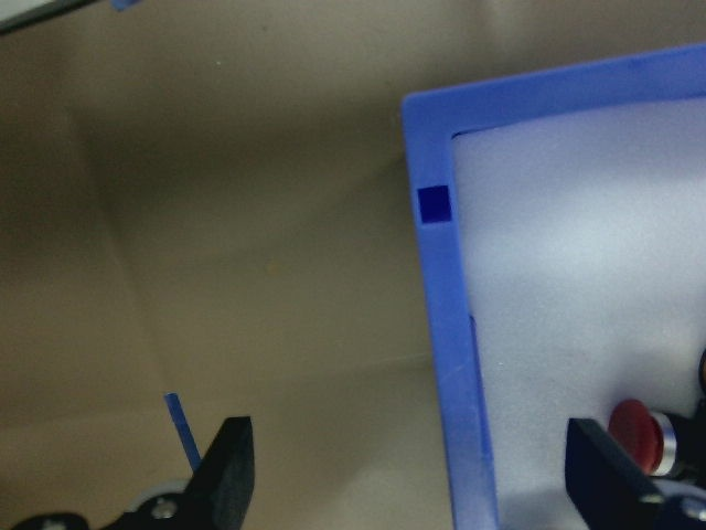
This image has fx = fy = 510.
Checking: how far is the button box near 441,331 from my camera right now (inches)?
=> 5.7 in
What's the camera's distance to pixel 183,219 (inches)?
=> 11.8 in
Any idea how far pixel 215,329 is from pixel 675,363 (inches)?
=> 10.0 in
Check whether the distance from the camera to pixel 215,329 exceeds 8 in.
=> yes
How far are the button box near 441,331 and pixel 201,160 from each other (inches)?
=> 7.8 in
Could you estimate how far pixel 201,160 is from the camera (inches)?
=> 11.4 in
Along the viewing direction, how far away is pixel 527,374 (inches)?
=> 10.5 in
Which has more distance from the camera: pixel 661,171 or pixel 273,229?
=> pixel 273,229
